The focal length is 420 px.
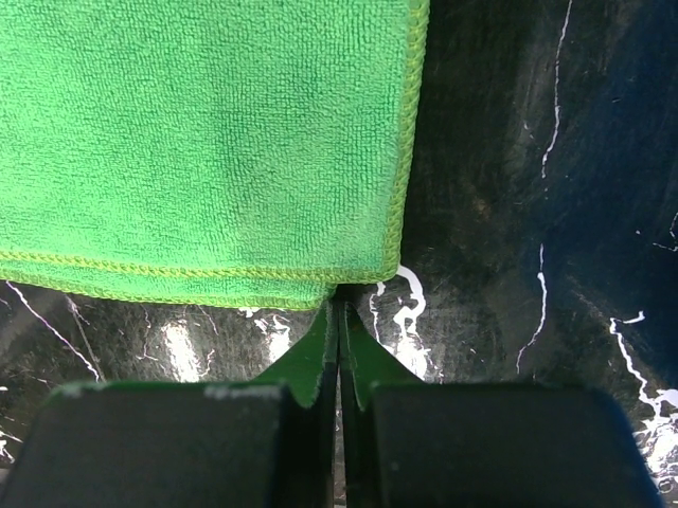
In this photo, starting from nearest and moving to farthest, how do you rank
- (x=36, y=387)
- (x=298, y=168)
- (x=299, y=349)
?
(x=299, y=349), (x=298, y=168), (x=36, y=387)

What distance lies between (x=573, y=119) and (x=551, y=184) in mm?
19

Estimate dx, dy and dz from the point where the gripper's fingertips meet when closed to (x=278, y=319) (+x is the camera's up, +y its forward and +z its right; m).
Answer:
(-0.004, 0.009, -0.023)

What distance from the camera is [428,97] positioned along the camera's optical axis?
113 millimetres

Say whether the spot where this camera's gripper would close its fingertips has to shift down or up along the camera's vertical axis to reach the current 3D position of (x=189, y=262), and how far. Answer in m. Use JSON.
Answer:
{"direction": "up", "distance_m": 0.018}

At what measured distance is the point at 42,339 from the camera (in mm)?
181

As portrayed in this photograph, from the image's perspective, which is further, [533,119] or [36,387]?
[36,387]

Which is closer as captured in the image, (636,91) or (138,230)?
(636,91)

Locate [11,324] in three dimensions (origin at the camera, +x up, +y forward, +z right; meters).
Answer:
(-0.029, 0.179, -0.145)

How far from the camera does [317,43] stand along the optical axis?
0.10m

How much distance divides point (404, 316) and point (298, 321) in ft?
0.13

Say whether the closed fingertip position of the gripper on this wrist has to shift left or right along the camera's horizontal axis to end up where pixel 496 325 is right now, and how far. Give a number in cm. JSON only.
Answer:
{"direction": "right", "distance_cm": 5.6}

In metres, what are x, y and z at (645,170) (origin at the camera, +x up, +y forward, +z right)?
(0.025, 0.115, 0.085)

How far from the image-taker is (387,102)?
0.355 feet

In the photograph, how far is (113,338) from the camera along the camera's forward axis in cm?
17.5

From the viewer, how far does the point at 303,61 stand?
106mm

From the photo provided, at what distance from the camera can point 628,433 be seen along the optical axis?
1.28 inches

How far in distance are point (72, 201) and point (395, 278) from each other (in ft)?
0.36

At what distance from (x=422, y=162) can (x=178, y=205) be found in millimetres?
76

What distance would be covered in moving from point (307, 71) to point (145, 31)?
0.143ft

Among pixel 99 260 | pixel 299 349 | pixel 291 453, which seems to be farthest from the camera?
pixel 99 260

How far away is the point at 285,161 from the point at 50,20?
71 millimetres

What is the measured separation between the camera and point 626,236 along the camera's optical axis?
0.12m

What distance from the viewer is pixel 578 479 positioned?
0.097 feet

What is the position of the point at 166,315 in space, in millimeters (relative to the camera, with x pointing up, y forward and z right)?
(-23, 165, -70)

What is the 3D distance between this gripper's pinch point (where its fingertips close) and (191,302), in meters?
0.06
